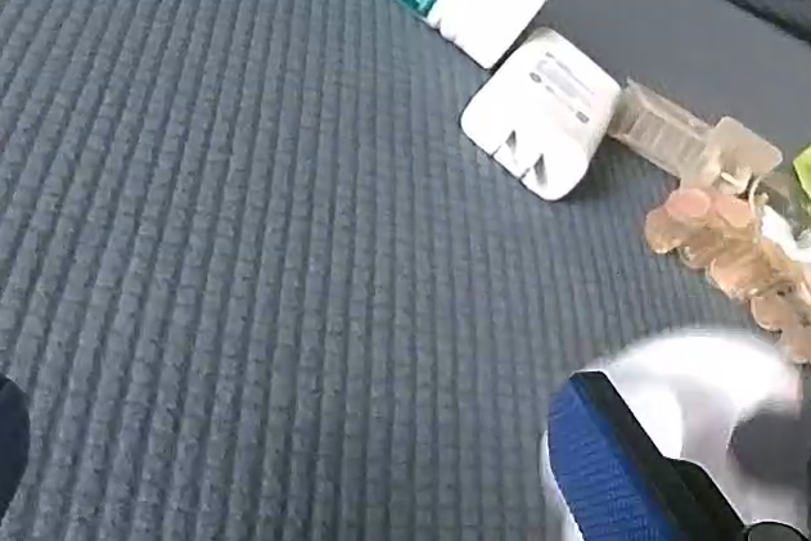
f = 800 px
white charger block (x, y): column 539, row 120
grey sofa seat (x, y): column 108, row 190
